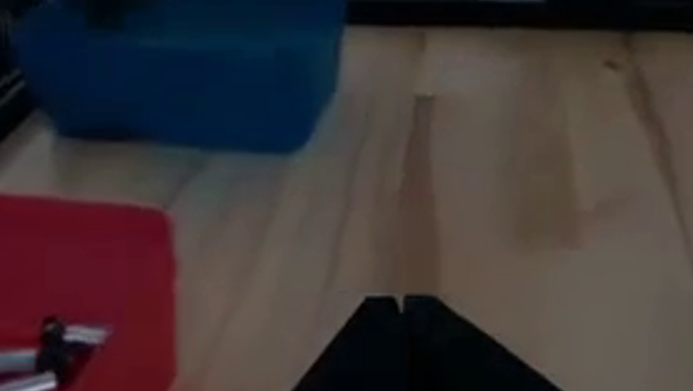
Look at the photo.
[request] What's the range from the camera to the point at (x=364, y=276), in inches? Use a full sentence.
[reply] From the lens, the point at (x=364, y=276) is about 14.8 in away.
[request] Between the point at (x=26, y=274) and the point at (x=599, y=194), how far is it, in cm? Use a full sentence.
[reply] The straight-line distance between the point at (x=599, y=194) and the point at (x=26, y=274) is 28.2 cm.
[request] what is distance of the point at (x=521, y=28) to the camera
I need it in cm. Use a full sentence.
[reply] Along the camera's viewing axis, the point at (x=521, y=28) is 61.3 cm out.
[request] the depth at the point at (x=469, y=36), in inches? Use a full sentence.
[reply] The point at (x=469, y=36) is at a depth of 23.9 in.
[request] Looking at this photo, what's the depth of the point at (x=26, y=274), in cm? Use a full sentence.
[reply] The z-distance from the camera to the point at (x=26, y=274) is 34.2 cm.
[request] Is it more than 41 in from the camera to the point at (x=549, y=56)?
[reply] no
